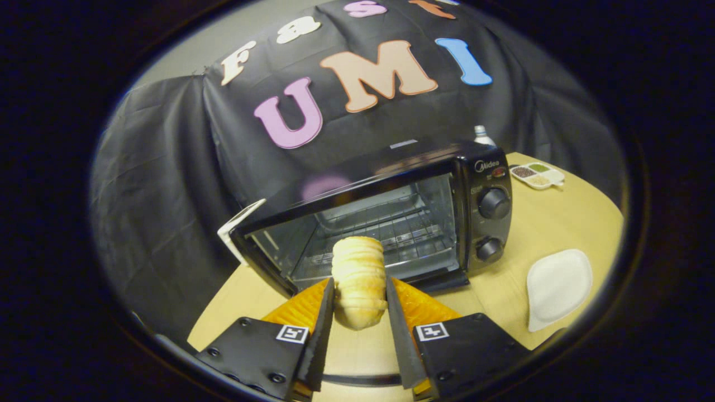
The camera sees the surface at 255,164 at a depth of 70.9 centimeters.
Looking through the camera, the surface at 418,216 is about 36.8 centimeters away.
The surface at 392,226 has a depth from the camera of 37.2 centimeters.
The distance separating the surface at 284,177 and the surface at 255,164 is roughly 16.9 centimeters.
